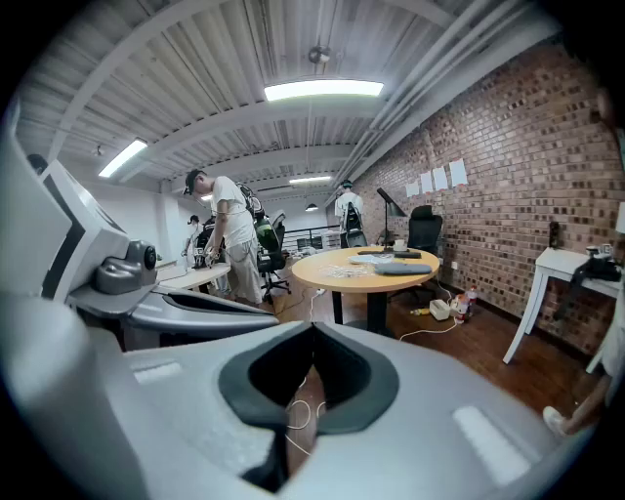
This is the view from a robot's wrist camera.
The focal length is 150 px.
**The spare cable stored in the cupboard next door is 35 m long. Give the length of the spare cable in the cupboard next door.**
35 m

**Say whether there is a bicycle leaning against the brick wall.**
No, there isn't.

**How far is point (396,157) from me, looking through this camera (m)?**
2.30

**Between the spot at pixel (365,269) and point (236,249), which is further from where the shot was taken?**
point (236,249)

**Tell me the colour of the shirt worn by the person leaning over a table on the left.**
The shirt is white.

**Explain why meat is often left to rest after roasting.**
Resting lets the juices settle back through the meat, so it stays moist when it's cut.

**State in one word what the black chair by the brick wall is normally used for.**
Sitting

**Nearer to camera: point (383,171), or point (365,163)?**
point (383,171)

